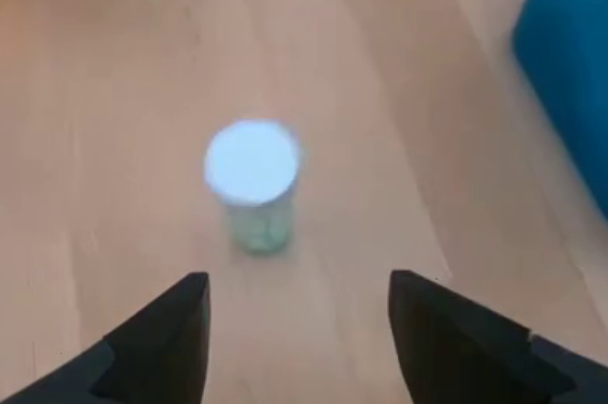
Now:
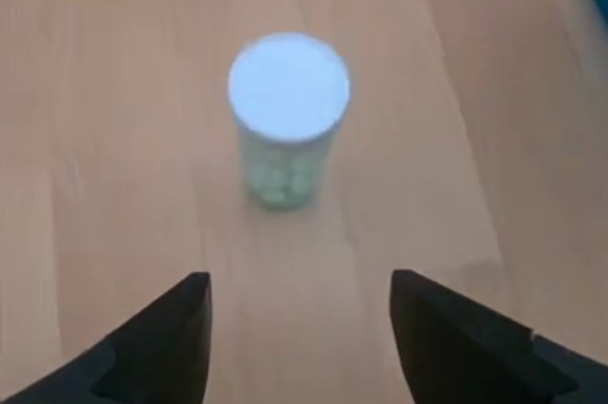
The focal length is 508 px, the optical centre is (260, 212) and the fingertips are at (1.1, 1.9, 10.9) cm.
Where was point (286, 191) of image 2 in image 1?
[267, 240]
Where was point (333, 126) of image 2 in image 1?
[289, 189]
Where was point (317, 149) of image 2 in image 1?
[280, 207]
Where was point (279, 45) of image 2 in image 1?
[244, 131]
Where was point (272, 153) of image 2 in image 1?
[247, 212]
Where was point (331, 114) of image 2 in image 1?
[287, 180]
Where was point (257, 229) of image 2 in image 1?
[245, 272]
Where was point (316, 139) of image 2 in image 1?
[277, 199]
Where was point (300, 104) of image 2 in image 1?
[264, 174]
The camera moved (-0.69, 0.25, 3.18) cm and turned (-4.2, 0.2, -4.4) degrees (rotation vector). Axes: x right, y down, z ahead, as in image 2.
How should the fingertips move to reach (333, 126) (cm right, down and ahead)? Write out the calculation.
Same point in image 1: (289, 189)
Lens distortion: small
Without the rotation = (289, 189) rotated by (4.2, -0.2, 4.4) degrees = (291, 154)
Disparity in x = 291 - 333 = -42 px
Pixels from centre = 291 - 260 = 31 px
Depth = (focal length * move right - pixels from centre * move ahead) / disparity = (508 * (-0.69) - 31 * 3.18) / (-42) = (-350.52 - 98.58) / (-42) = -449.1 / (-42) = 10.7 cm
Right of the camera = (x - centre x) * depth / focal length = (333 - 260) * 10.7 / 508 = 1.5 cm
Down from the camera = (y - centre y) * depth / focal length = (126 - 212) * 10.7 / 508 = -1.8 cm
Offset = (right, down, depth) - fingertips = (1.5, -1.8, 10.7) - (1.1, 1.9, 10.9) = (0.4, -3.7, -0.2) cm
Between the fingers? no
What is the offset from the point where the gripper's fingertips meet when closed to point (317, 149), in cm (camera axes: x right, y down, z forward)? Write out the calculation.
Same point in image 1: (280, 207)
Lens distortion: small
Without the rotation = (280, 207) rotated by (4.2, -0.2, 4.4) degrees = (280, 171)
Disparity in x = 280 - 317 = -37 px
Pixels from centre = 280 - 260 = 20 px
Depth = (focal length * move right - pixels from centre * move ahead) / disparity = (508 * (-0.69) - 20 * 3.18) / (-37) = (-350.52 - 63.6) / (-37) = -414.12 / (-37) = 11.2 cm
Right of the camera = (x - centre x) * depth / focal length = (317 - 260) * 11.2 / 508 = 1.3 cm
Down from the camera = (y - centre y) * depth / focal length = (149 - 212) * 11.2 / 508 = -1.4 cm
Offset = (right, down, depth) - fingertips = (1.3, -1.4, 11.2) - (1.1, 1.9, 10.9) = (0.2, -3.3, 0.3) cm
Between the fingers? no
